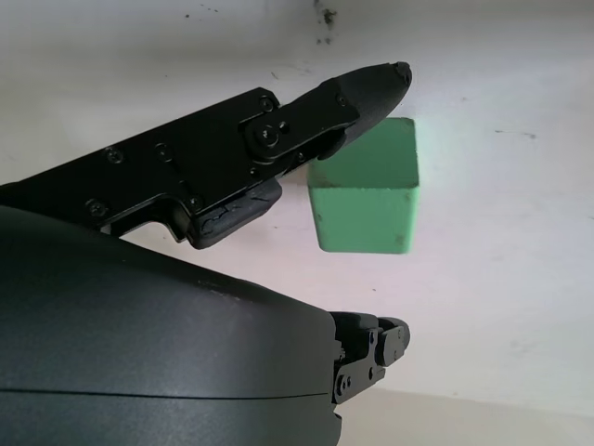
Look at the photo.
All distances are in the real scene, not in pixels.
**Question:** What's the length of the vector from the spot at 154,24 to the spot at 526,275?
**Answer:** 10.9 inches

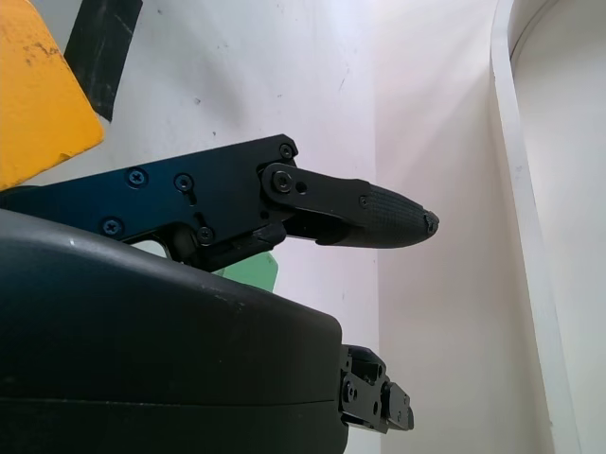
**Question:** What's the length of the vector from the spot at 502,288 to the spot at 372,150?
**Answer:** 13.4 inches

